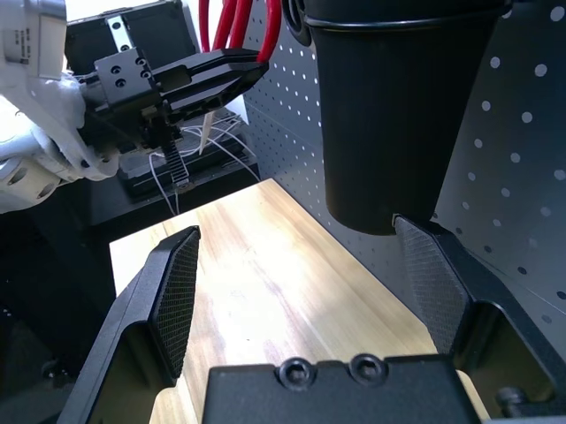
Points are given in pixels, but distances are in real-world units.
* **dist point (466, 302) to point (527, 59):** 144 mm.
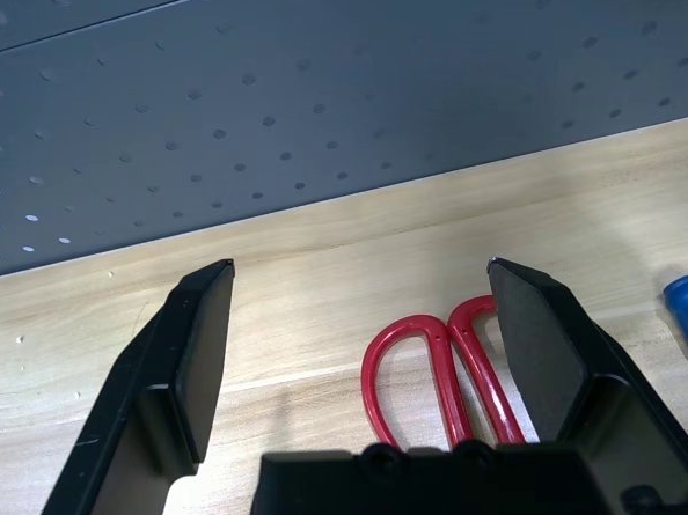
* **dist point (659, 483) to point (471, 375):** 115 mm.
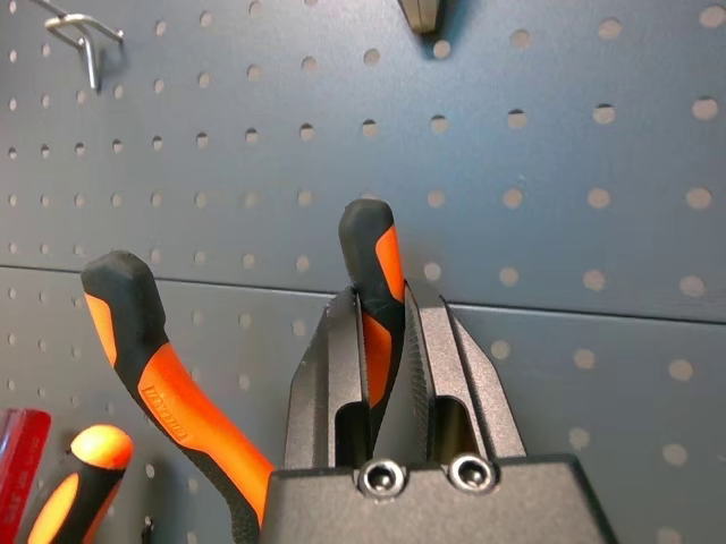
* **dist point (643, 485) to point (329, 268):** 141 mm.
